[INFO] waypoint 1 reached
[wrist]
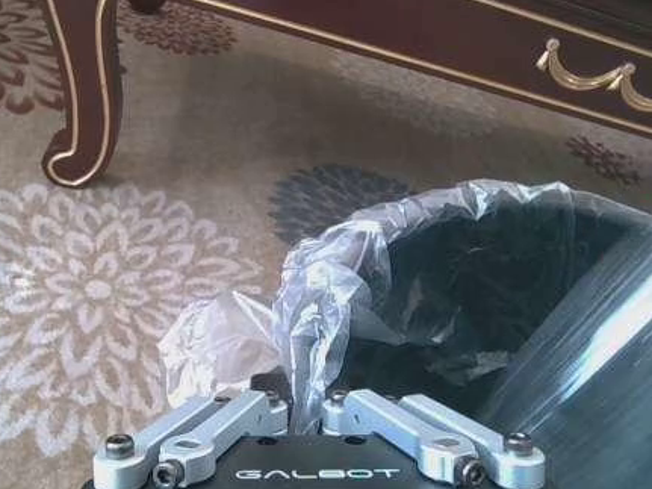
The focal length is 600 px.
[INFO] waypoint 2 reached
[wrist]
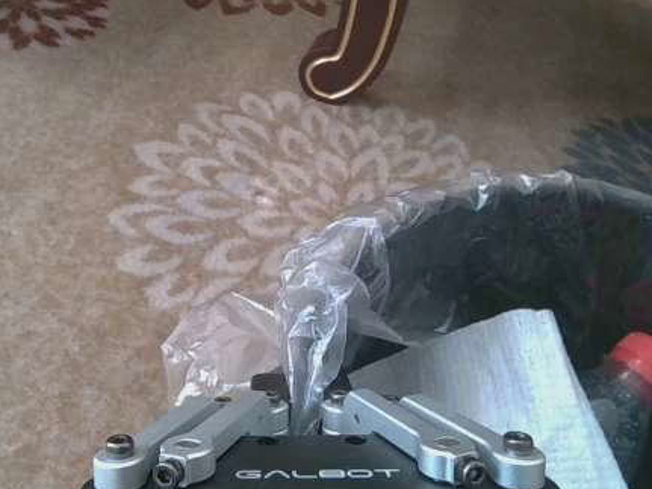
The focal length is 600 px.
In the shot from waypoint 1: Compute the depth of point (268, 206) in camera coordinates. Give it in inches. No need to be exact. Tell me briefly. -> Somewhere near 36in.
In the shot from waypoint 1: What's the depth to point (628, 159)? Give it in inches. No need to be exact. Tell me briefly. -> Somewhere near 63in.
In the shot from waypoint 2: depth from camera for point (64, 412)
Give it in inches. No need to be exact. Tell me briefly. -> About 15in from the camera.
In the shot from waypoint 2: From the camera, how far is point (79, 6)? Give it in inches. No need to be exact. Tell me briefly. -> About 27in.
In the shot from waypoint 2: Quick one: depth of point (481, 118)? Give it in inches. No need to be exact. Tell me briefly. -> Maybe 30in.
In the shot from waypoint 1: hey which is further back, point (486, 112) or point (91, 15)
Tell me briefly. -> Probably point (486, 112).
